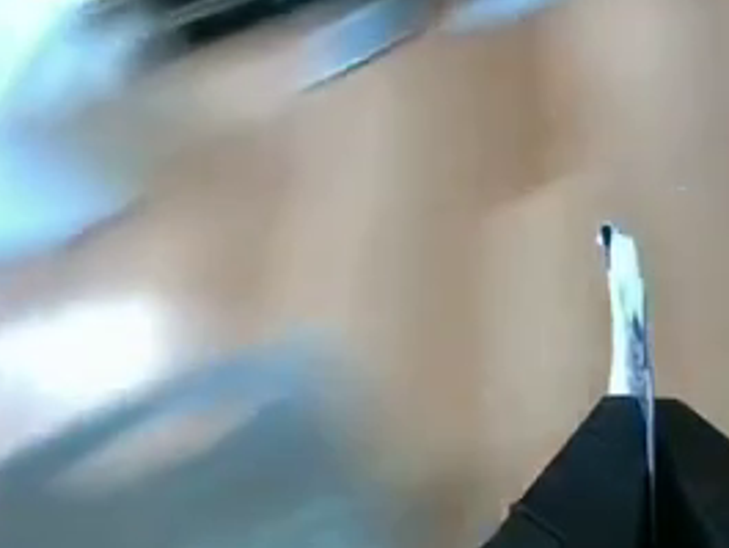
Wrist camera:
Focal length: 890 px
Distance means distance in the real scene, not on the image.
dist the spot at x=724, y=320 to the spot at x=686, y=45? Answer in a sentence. Between the spot at x=724, y=320 and the spot at x=686, y=45, the distance is 15.6 centimeters.
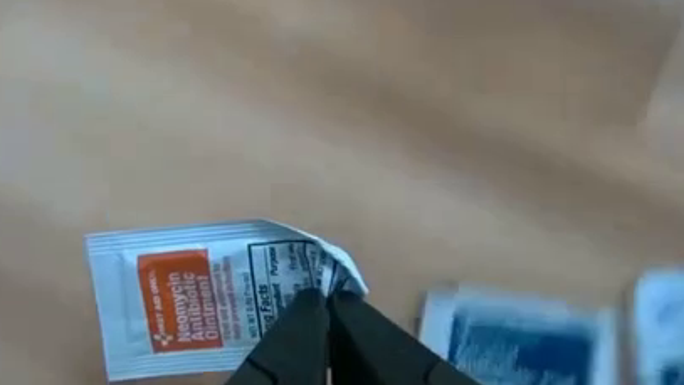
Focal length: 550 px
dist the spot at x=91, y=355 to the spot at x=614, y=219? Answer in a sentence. Between the spot at x=91, y=355 and the spot at x=614, y=219, the distance is 14.1 centimeters.
